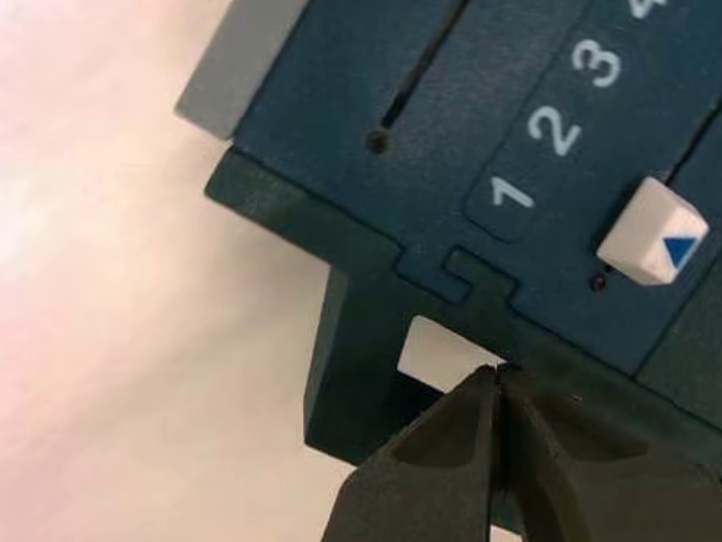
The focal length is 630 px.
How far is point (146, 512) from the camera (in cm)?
21.6
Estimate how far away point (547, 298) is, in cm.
13.0
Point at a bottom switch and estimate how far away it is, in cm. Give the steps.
Location: (656, 234)
Edge pixels: (628, 276), (680, 198)
Size in the image = √((680 - 628)² + (276 - 198)²) = 94 px
Actual size ≈ 1.8 cm
Depth = focal length × actual size / size in the image = 630 × 1.8 / 94 = 12.1 cm
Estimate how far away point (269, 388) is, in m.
0.212
